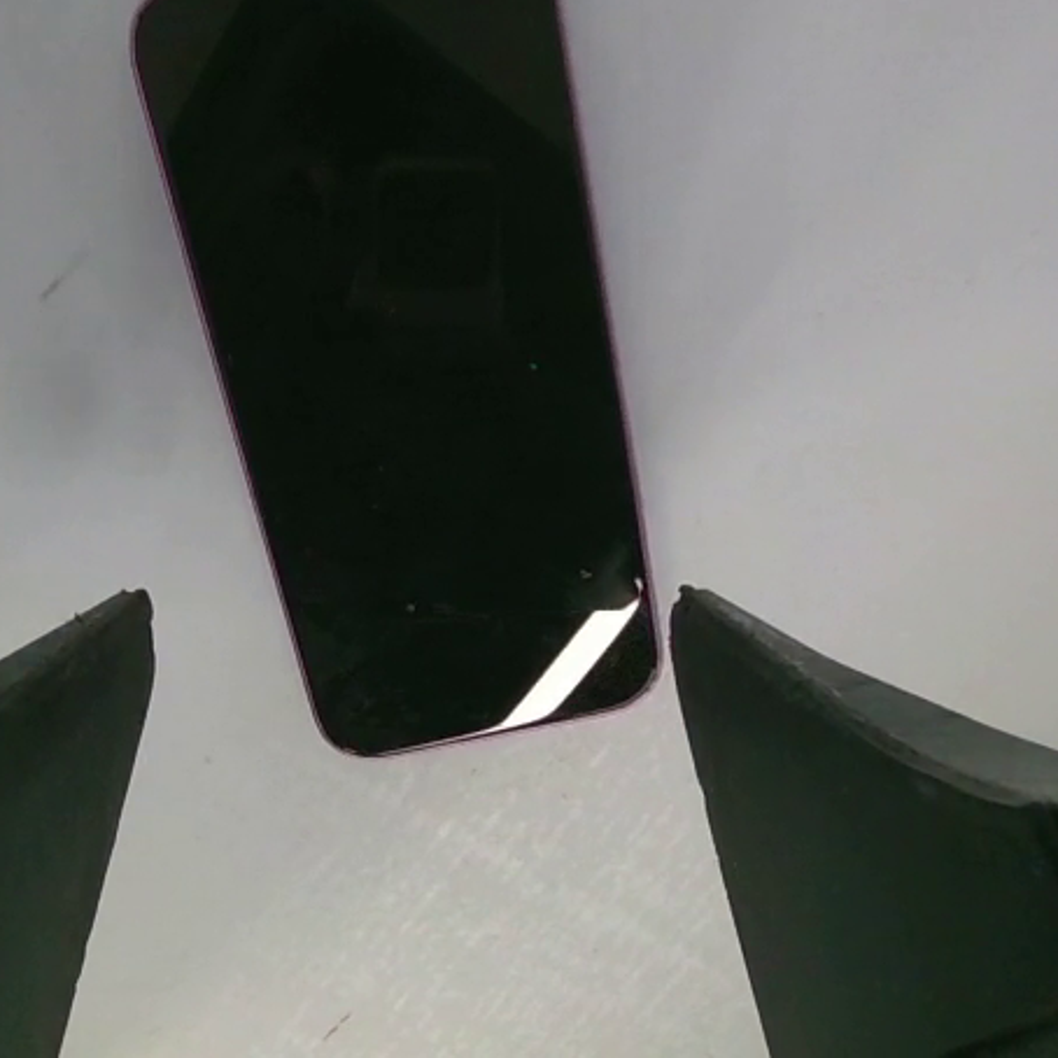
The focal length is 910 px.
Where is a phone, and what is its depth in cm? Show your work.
Location: (360, 113)
Endpoints: (219, 376), (604, 302)
Apparent size = √((604 - 219)² + (376 - 302)²) = 392 px
Real size ≈ 7.0 cm
Distance = focal length · real size / apparent size = 910 · 7.0 / 392 = 16.2 cm
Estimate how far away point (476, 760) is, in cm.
18.6
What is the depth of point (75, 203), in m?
0.156
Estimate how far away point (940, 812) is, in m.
0.072
